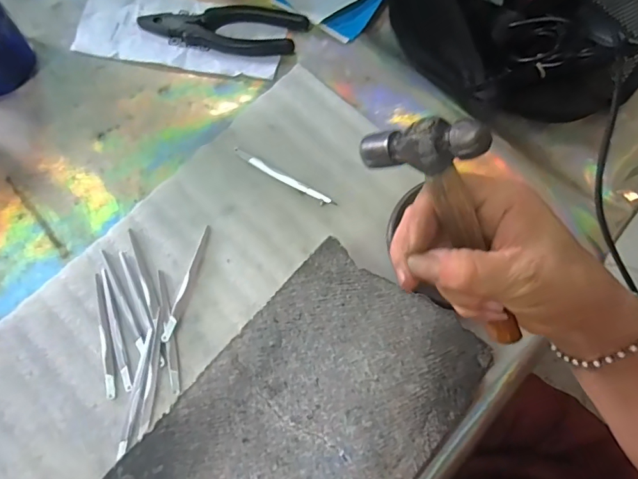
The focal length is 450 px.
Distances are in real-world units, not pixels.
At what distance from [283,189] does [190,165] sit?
9.0 centimetres

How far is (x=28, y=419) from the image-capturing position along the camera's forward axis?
353mm

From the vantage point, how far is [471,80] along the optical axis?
418 millimetres

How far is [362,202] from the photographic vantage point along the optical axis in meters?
0.395

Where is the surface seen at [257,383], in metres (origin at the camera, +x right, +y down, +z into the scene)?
(-0.042, 0.099, 0.306)

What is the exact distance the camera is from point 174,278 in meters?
0.381

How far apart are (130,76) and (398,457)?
0.413 meters

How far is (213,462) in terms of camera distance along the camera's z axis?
29.2 cm

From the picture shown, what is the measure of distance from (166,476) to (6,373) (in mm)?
174

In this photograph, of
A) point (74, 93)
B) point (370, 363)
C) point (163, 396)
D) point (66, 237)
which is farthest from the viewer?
point (74, 93)

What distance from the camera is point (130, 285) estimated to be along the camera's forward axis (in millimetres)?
379

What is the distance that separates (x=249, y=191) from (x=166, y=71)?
0.510ft

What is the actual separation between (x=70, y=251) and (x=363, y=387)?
0.277m

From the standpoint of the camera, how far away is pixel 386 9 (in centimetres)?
47.9

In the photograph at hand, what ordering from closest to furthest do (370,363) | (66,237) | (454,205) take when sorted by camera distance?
1. (454,205)
2. (370,363)
3. (66,237)

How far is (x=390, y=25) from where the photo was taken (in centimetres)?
47.1

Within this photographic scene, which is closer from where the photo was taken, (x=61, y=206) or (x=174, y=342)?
(x=174, y=342)

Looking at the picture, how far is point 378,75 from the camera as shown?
437 millimetres

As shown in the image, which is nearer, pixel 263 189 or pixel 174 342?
pixel 174 342

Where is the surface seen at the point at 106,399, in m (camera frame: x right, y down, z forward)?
(-0.169, 0.127, 0.355)

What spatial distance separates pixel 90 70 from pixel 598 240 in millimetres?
508

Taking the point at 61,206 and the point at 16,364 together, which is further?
the point at 61,206

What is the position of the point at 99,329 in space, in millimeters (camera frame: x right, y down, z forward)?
(-182, 74, 370)
